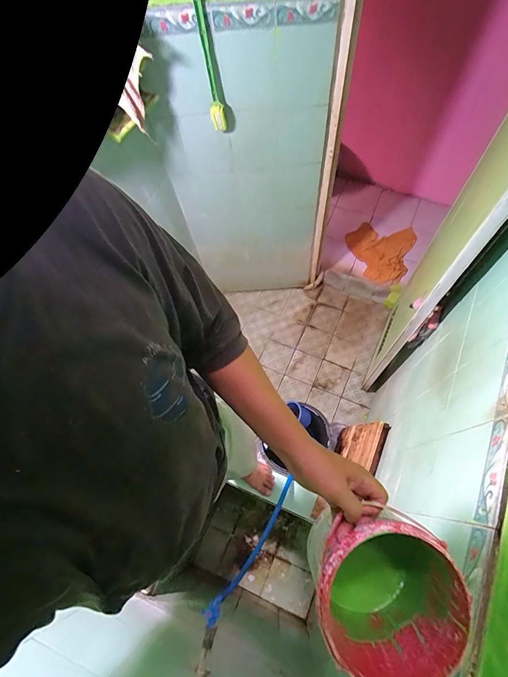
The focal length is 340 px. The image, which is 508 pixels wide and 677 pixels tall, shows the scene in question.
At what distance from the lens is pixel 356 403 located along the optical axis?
2.171 meters

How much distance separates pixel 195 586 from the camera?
1.589m

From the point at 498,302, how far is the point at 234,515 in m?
1.641

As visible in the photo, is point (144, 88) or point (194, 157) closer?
point (144, 88)

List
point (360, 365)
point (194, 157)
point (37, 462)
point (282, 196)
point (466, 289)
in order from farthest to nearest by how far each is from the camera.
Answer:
point (360, 365), point (282, 196), point (194, 157), point (466, 289), point (37, 462)

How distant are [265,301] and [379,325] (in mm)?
842

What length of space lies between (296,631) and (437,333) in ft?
4.748

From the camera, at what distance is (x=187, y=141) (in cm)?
175.8

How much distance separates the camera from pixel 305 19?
1350 millimetres

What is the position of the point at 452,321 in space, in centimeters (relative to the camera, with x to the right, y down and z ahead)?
(72.4, -5.5, 122.0)

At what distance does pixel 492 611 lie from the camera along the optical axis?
1.465ft

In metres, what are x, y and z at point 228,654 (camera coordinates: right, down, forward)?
(-0.081, 1.020, 1.022)

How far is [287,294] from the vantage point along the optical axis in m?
2.640

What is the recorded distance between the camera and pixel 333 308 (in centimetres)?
257.0

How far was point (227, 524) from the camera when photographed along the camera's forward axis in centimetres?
183.8

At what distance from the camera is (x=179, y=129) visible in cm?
169.6

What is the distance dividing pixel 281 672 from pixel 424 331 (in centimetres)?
134.0

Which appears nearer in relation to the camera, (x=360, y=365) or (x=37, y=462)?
(x=37, y=462)

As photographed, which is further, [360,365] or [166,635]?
[360,365]

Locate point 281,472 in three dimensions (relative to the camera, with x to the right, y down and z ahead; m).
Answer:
(0.112, 0.537, 1.313)

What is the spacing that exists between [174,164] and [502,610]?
201.2 centimetres

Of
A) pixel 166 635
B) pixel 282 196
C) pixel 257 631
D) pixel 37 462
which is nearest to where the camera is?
pixel 37 462

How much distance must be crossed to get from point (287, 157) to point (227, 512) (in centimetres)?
191.3
